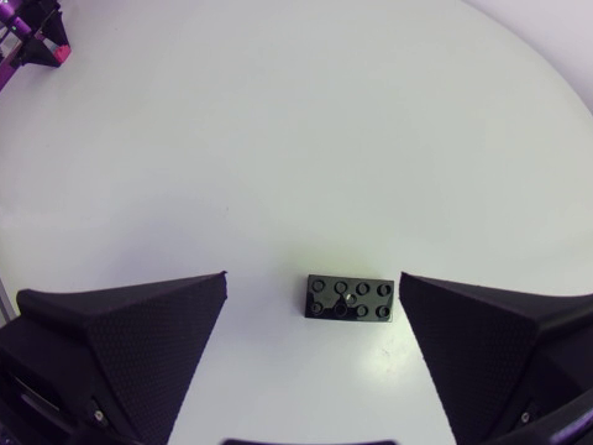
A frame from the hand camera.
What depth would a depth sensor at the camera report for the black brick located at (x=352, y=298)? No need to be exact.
Close to 19cm.

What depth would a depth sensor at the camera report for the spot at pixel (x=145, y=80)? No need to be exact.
Close to 28cm.

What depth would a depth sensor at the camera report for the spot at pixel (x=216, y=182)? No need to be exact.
Close to 24cm.

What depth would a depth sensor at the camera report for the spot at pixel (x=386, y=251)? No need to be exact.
Close to 22cm.

